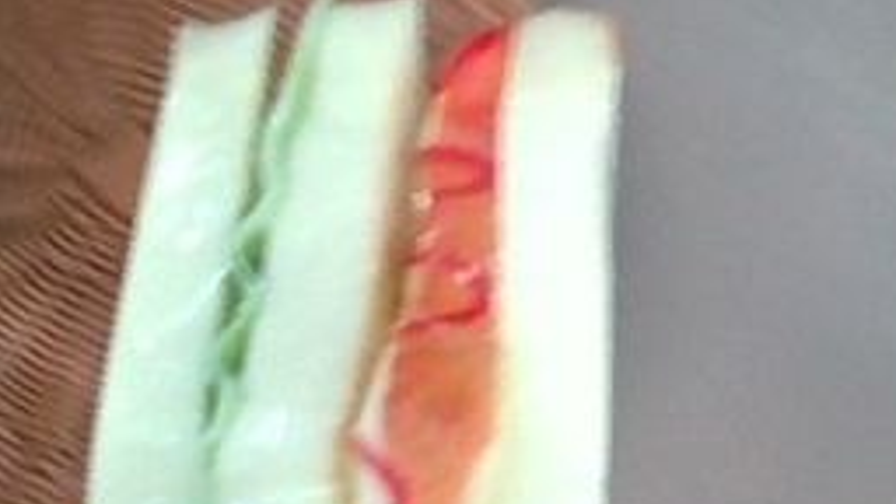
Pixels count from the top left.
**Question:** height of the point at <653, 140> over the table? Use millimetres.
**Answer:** 0

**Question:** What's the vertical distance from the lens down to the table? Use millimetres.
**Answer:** 471

